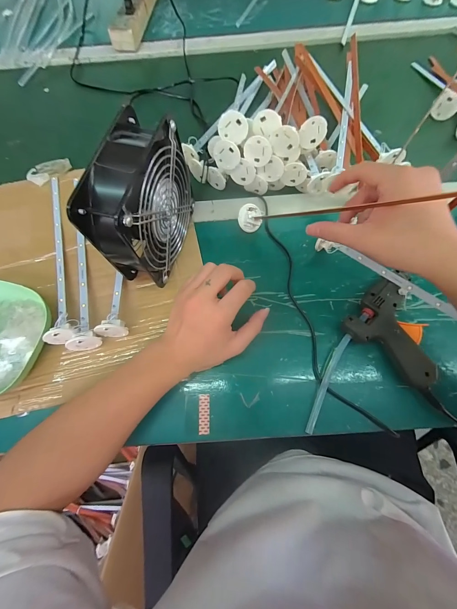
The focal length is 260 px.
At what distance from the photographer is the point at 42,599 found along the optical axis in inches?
7.61

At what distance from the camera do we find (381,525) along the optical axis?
1.082ft

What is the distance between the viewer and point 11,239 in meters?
0.419

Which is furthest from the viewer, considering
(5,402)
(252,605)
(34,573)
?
(5,402)

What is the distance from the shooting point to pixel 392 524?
1.085 ft

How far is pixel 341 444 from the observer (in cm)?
47.1

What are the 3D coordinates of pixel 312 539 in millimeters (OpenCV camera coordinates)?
(98, 275, 307)

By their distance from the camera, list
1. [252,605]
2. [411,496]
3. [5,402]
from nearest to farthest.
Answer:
[252,605] < [5,402] < [411,496]

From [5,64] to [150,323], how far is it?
0.717m

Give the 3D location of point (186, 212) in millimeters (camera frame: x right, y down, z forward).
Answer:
(-57, -127, 361)

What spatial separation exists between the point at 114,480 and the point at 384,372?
0.898 m

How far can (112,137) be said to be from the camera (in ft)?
0.856

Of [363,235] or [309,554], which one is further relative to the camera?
[309,554]

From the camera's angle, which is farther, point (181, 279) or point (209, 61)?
point (209, 61)

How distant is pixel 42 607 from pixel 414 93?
840 mm

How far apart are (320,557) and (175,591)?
6.09 inches

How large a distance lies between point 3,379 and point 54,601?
24.1 cm

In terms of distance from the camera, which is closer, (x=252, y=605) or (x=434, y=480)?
(x=252, y=605)

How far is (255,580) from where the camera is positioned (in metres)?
0.260

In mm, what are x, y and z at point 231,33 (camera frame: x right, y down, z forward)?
(8, -608, 589)

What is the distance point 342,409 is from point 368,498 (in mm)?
199

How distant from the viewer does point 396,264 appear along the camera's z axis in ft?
0.768

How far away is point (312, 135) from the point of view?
360mm
